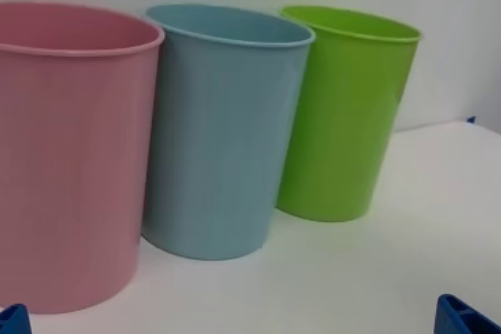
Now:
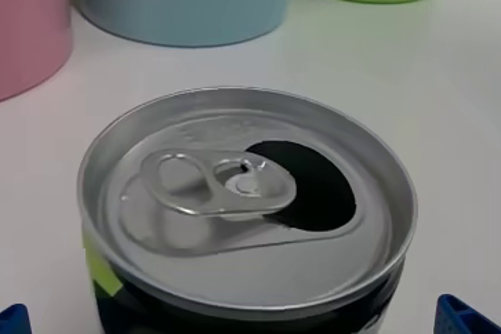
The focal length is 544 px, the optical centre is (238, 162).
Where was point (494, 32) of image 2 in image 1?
[403, 245]
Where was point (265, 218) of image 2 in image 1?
out of view
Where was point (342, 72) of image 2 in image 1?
[306, 279]
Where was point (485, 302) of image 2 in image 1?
out of view
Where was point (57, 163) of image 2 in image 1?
out of view
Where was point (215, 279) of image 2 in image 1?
out of view
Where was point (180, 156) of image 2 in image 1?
out of view
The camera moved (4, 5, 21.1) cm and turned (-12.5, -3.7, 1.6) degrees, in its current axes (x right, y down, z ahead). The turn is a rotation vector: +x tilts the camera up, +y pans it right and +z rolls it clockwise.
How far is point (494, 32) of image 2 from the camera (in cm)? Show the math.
In image 1: (403, 245)
Lens distortion: small
Without the rotation = (403, 245) rotated by (12.5, 3.7, -1.6) degrees = (441, 121)
Parallax in y = 121 - 32 = 89 px
Pixels from centre = 121 - 162 = -41 px
Depth = (focal length * move down - pixels from centre * move ahead) / parallax = (544 * 5 - (-41) * 21.1) / 89 = (2720 - (-865.1)) / 89 = 3585.1 / 89 = 40.3 cm
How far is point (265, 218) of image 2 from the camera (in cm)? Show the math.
In image 1: out of view, so can't triangulate
Estimated depth: about 8.4 cm
